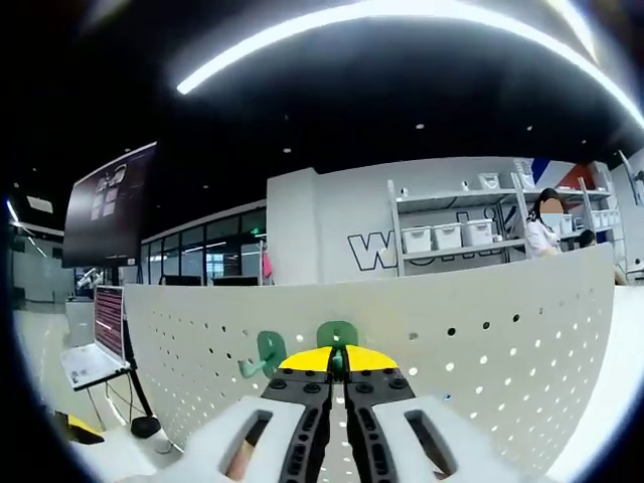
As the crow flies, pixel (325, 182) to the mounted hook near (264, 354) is ten feet.
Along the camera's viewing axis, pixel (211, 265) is twelve feet out.
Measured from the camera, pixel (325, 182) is ten feet away.
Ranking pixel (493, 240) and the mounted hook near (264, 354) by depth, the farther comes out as pixel (493, 240).
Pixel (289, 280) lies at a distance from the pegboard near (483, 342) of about nine feet.
